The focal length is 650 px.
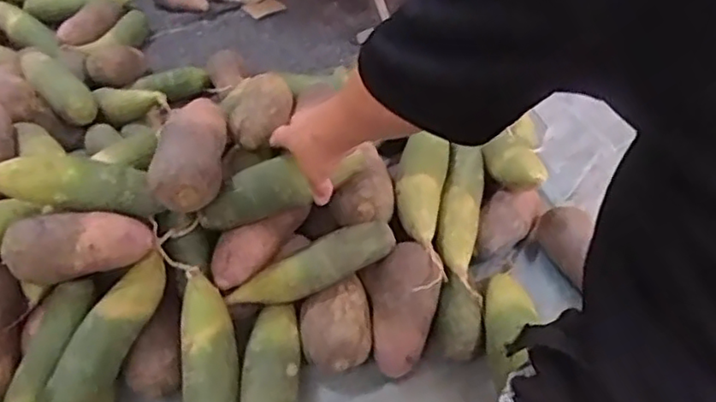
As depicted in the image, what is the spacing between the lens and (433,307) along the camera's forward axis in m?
0.714

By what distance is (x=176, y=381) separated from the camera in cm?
67.8

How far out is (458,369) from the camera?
71.1cm

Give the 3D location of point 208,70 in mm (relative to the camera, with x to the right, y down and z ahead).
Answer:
(-257, -224, 1102)

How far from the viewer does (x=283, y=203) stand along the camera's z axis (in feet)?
2.353

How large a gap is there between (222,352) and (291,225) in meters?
0.169

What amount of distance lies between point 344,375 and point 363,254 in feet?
0.451

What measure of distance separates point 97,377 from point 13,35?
0.782 m

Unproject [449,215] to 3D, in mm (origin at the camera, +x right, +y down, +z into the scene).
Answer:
(109, 18, 781)

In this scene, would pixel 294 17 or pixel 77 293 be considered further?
pixel 294 17

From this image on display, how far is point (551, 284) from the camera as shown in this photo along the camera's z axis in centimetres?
81.6

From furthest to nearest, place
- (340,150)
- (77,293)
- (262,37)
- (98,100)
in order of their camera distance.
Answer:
(262,37) → (98,100) → (77,293) → (340,150)

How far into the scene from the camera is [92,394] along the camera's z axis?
0.612 meters

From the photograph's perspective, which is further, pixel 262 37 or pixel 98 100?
pixel 262 37

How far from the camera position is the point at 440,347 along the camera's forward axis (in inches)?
28.42

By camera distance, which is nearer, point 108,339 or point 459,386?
point 108,339

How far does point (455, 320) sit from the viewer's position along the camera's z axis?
730mm

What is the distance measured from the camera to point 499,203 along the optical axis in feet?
2.727

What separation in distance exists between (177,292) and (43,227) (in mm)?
153

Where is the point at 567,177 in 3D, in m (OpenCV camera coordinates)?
(0.309, -0.035, 0.971)

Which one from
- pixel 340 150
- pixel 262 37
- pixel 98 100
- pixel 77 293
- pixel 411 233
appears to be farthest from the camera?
pixel 262 37

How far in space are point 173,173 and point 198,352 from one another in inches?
7.33

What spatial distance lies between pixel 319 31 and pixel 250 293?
2.274 ft
